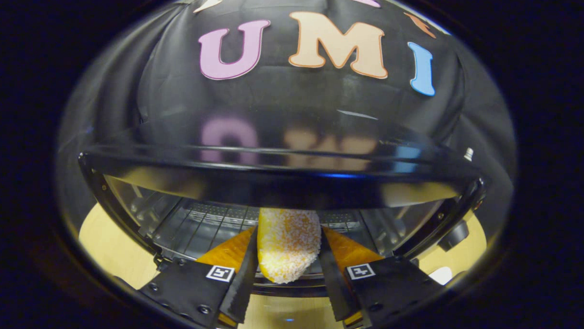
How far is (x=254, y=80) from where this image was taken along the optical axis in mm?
447

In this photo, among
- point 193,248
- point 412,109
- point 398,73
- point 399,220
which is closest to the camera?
point 399,220

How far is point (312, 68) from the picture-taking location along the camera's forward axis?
414 millimetres

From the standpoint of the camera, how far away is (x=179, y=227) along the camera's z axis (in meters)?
0.154

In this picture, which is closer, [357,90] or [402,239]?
[402,239]

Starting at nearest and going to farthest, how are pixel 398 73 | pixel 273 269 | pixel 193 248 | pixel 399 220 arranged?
1. pixel 273 269
2. pixel 399 220
3. pixel 193 248
4. pixel 398 73

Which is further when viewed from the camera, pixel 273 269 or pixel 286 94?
pixel 286 94

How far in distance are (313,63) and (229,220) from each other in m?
0.530

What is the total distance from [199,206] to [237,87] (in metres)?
0.464

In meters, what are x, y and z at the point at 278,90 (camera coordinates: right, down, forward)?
(-0.044, -0.279, 0.464)

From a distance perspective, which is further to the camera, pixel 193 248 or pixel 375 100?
pixel 375 100

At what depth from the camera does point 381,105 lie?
1.522 feet

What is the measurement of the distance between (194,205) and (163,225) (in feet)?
0.242

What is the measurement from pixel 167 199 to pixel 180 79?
0.622 m

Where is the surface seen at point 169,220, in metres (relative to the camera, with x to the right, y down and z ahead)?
(-0.154, 0.080, 0.140)

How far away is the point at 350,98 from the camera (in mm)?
462

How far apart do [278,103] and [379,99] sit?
361 mm

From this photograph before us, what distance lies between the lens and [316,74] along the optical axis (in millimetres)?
427

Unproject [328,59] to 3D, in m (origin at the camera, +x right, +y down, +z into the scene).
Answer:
(0.120, -0.393, 0.390)

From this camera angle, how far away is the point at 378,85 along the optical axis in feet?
1.390

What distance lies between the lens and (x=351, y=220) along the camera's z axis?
0.187m

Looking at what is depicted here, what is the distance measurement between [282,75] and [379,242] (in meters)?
0.535

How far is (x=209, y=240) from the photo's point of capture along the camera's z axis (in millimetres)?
158
